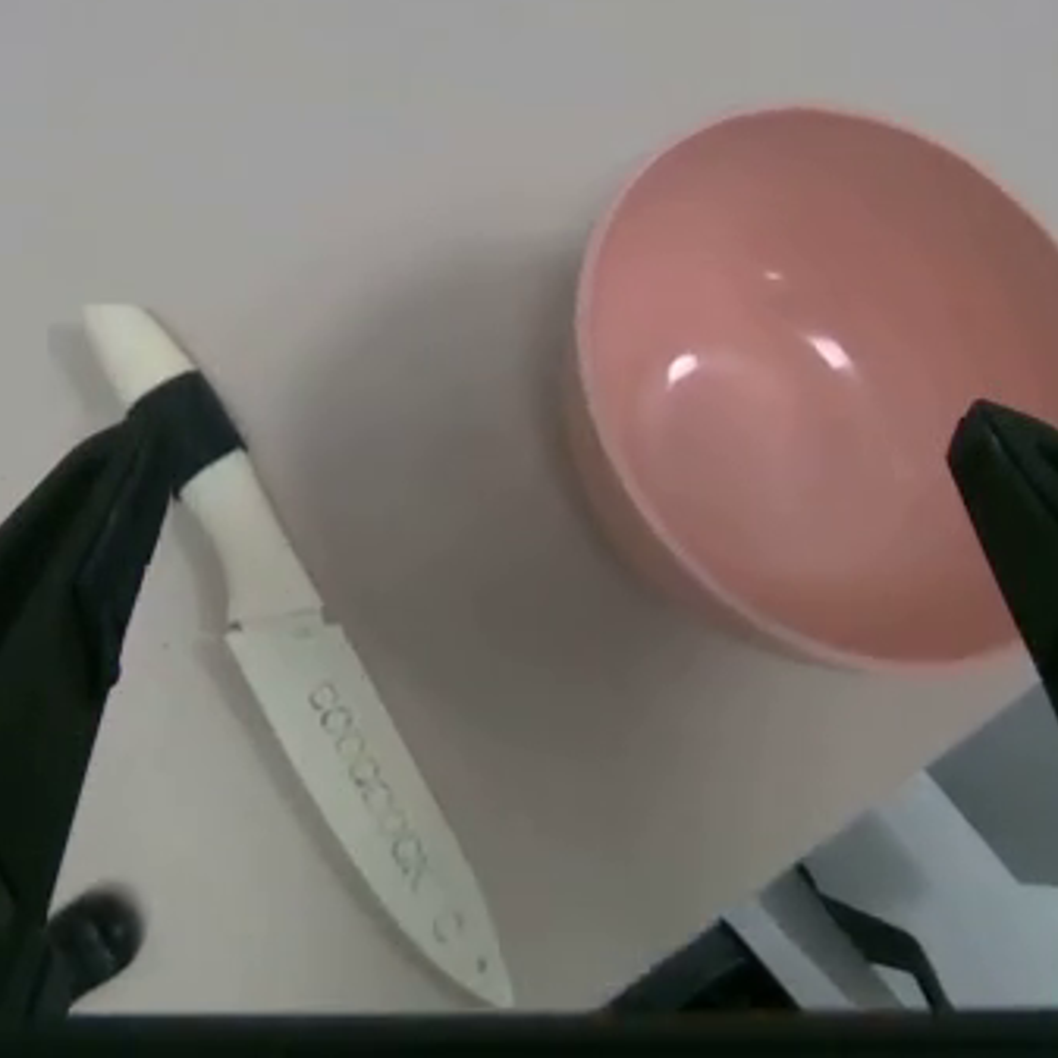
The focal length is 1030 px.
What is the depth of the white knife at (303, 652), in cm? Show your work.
True span ≈ 2.6 cm
Opposite edges: (250, 681), (341, 632)
Apparent span = √((341 - 250)² + (681 - 632)²) = 103 px
Distance = focal length · true span / apparent span = 1030 · 2.6 / 103 = 26.0 cm
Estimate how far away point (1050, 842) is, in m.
0.98
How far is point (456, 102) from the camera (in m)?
0.34
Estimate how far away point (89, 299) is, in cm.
29.5
